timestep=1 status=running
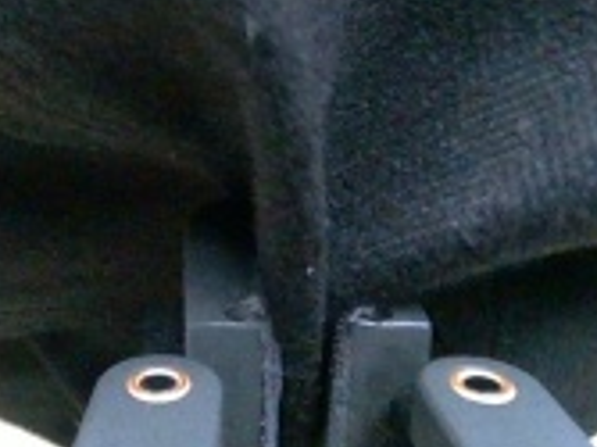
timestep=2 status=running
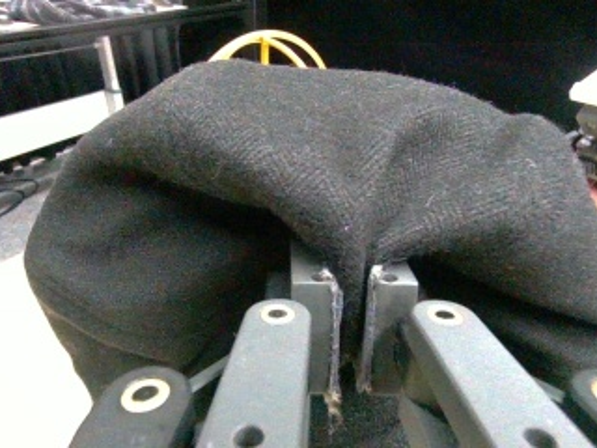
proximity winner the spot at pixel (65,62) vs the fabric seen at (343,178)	The fabric seen at (343,178).
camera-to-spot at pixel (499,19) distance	118 cm.
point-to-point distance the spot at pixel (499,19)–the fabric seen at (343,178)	138 cm.
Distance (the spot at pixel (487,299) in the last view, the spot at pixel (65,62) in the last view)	218 cm.
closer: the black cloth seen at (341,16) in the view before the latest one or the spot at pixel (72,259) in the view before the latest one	The black cloth seen at (341,16) in the view before the latest one.
